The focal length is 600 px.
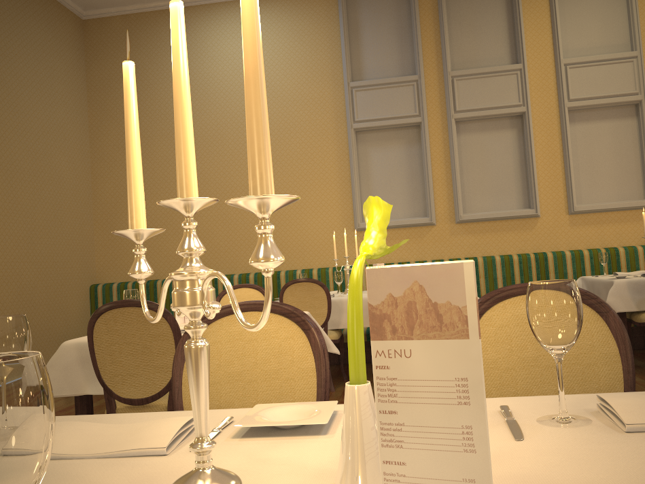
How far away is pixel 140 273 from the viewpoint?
2.65 feet

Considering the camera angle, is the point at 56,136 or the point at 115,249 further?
the point at 115,249

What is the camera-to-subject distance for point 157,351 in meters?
2.69

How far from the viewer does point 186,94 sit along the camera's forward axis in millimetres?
694

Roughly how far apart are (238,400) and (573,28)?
6.84 m

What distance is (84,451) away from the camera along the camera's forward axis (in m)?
0.98

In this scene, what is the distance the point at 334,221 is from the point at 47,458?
22.3 ft

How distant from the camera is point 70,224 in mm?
7118

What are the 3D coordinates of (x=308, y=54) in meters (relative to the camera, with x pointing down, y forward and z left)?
(-2.29, 7.32, 0.16)

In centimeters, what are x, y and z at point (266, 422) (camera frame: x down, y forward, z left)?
(30, 102, 9)

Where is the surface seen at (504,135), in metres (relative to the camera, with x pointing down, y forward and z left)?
(-1.25, 7.03, -2.14)

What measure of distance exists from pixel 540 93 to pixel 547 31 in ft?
2.38

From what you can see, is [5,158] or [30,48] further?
[30,48]

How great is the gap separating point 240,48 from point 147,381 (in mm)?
5621

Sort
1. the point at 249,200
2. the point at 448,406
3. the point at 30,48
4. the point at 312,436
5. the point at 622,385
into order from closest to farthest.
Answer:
the point at 249,200
the point at 448,406
the point at 312,436
the point at 622,385
the point at 30,48

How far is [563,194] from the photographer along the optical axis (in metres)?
6.85

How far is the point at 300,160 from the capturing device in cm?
729

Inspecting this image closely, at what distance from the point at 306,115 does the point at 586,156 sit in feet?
10.9

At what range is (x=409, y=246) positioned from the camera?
7074mm

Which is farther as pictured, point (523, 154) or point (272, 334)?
point (523, 154)

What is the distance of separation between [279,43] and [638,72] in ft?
13.7

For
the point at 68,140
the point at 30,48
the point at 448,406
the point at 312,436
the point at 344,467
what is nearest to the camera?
the point at 448,406

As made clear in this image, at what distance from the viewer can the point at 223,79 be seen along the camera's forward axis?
24.5 ft
